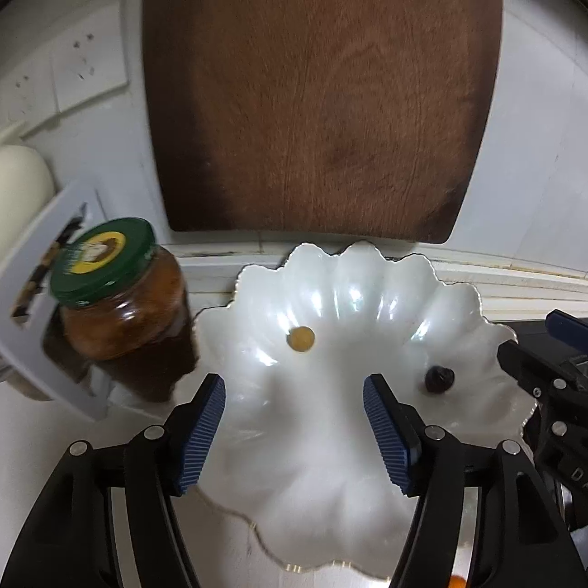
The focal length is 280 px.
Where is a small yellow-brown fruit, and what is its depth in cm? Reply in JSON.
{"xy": [302, 338], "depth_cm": 25.6}
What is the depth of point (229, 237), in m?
0.284
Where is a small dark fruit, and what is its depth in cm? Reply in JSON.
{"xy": [440, 379], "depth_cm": 22.1}
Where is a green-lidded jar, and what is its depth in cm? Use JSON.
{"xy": [121, 299], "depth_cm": 14.5}
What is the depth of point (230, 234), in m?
0.281
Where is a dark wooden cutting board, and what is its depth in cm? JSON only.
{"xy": [320, 113], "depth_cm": 16.3}
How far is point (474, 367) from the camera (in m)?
0.226
